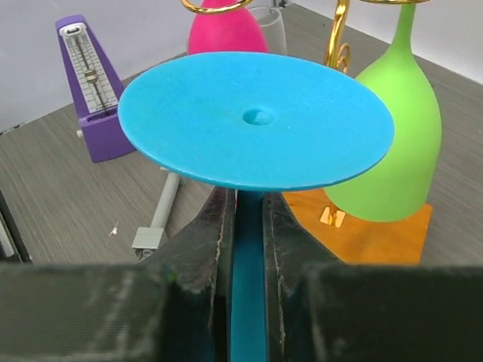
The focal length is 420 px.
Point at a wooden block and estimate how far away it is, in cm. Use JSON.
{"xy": [366, 242], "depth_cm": 47.6}
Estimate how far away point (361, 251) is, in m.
0.47
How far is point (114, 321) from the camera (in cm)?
3.6
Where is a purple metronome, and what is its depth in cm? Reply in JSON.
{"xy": [97, 89], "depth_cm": 58.8}
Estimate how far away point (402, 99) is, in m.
0.26
